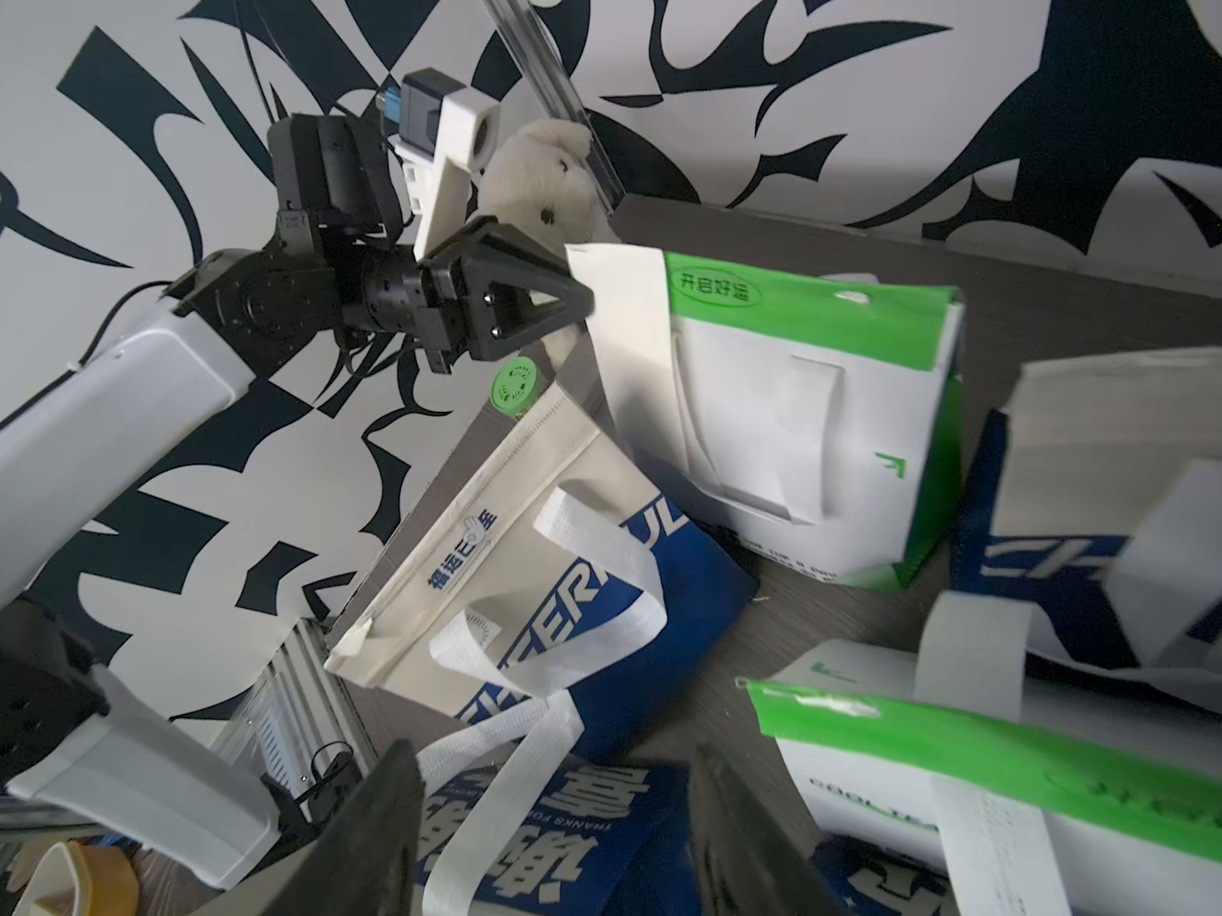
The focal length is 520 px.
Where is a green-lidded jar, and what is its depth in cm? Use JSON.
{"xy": [516, 392], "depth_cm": 60.4}
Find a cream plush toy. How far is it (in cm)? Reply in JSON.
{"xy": [537, 188], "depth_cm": 46.9}
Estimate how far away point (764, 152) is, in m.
0.53
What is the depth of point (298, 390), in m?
0.62
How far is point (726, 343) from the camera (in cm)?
26.3
